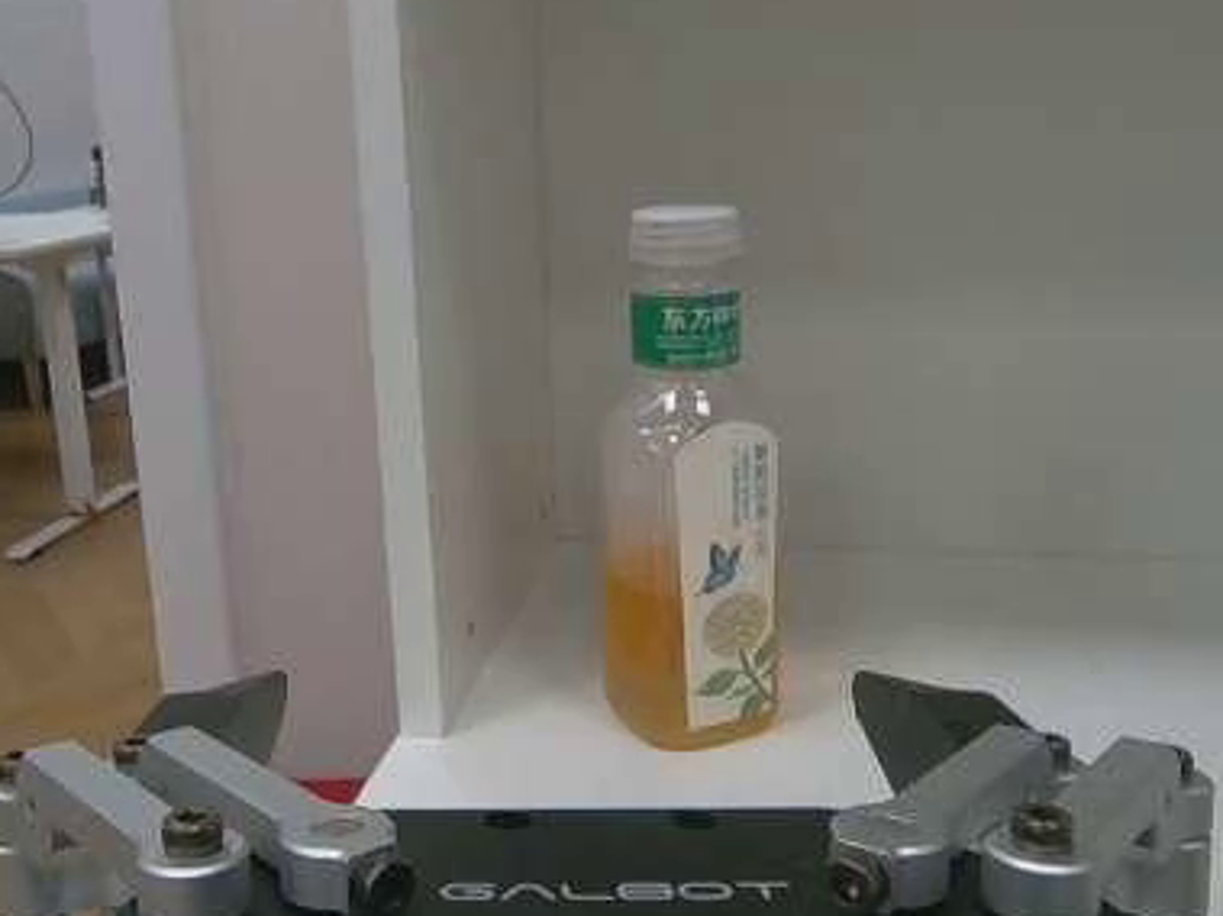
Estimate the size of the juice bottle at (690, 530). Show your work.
Physical size ≈ 20.3 cm
Edge pixels: (690, 208), (690, 749)
Size in the image = 749 - 208 = 541 px
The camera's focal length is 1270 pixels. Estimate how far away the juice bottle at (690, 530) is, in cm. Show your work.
Distance from the camera = focal length × physical size / size in the image = 1270 × 20.3 / 541 = 47.7 cm
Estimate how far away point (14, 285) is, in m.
4.08
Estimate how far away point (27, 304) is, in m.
4.09
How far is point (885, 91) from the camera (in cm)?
63.1
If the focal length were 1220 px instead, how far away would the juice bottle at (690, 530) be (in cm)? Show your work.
Distance from the camera = focal length × physical size / size in the image = 1220 × 20.3 / 541 = 45.8 cm
